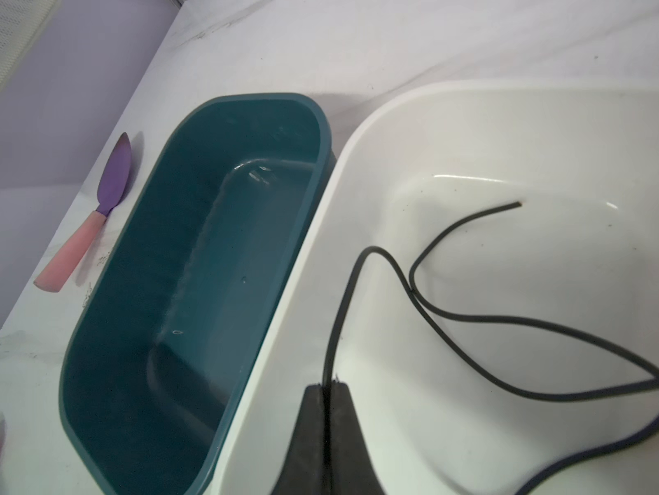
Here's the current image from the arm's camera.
For point 103,141 and the white bin at 364,131, whose distance to the camera is larger? Answer in a sentence.
Answer:
Seen from the camera, of point 103,141 and the white bin at 364,131 the further one is point 103,141.
Is point 42,252 more remote from the camera than point 237,173? (yes/no)
Answer:
Yes
nearer the camera? point 90,367 or point 609,322
Answer in a sentence.
Answer:
When point 90,367 and point 609,322 are compared by distance to the camera, the closer is point 609,322.
Point 545,389 — depth? I need it in inches. Answer in a sentence.
Answer:
Seen from the camera, point 545,389 lies at a depth of 5.4 inches.
How far is point 103,141 to the white bin at 364,131? I need it in inches. Answer in a sentence.
Answer:
The distance from point 103,141 to the white bin at 364,131 is 21.2 inches.
For this image, determine the depth of point 206,466. I need it in inches. Tell me briefly.
Answer:
In camera coordinates, point 206,466 has a depth of 5.1 inches.
